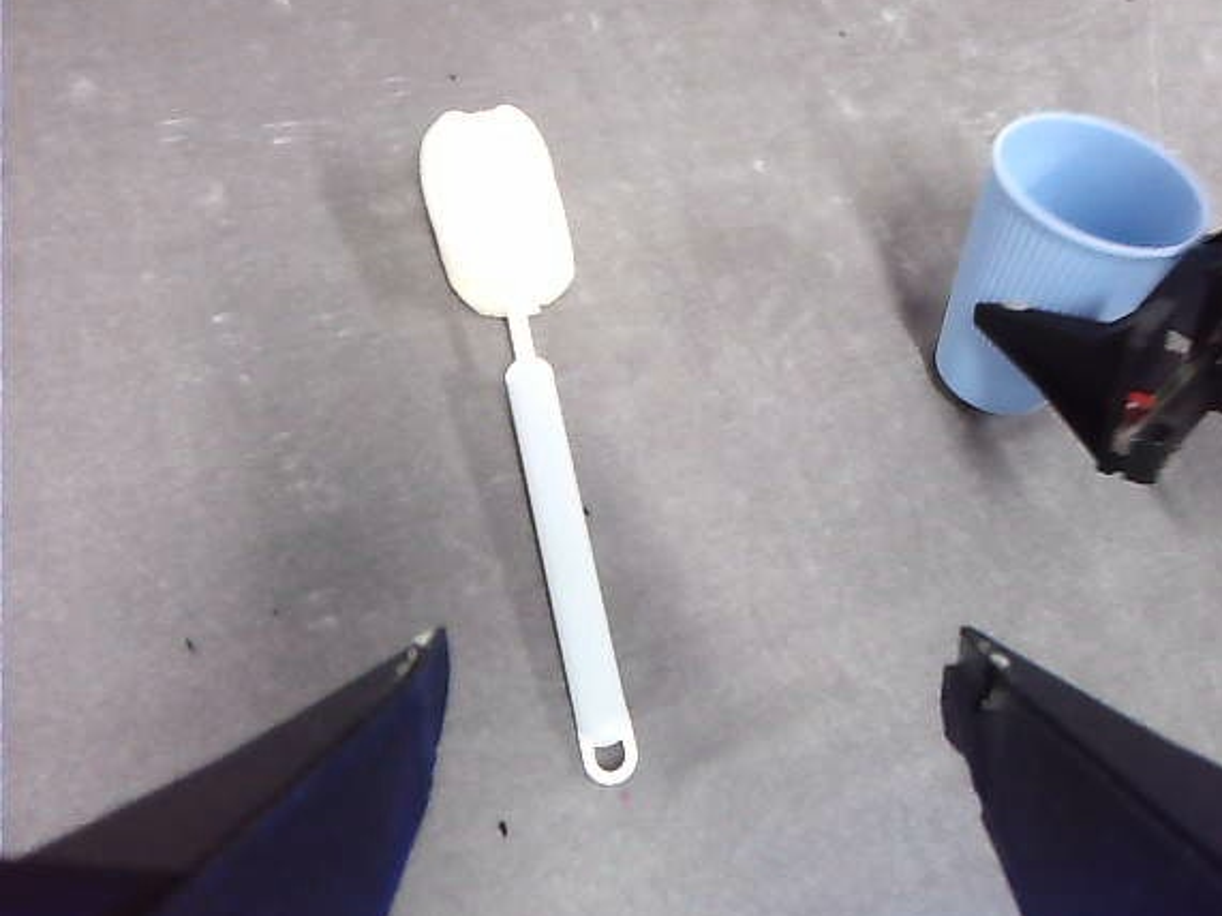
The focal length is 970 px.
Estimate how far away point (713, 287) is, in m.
0.463
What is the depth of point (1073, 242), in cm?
35.3
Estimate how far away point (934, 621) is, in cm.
40.5
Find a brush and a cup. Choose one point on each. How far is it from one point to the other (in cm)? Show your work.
Brush: at (546, 446), depth: about 37.6 cm
Cup: at (1060, 253), depth: about 36.1 cm
Difference across the image: about 20.5 cm
Depth difference = 37.6 - 36.1 = 1.5 cm
Total distance = sqrt(difference across the image^2 + depth difference^2) = sqrt(20.5^2 + 1.5^2) = 20.6 cm
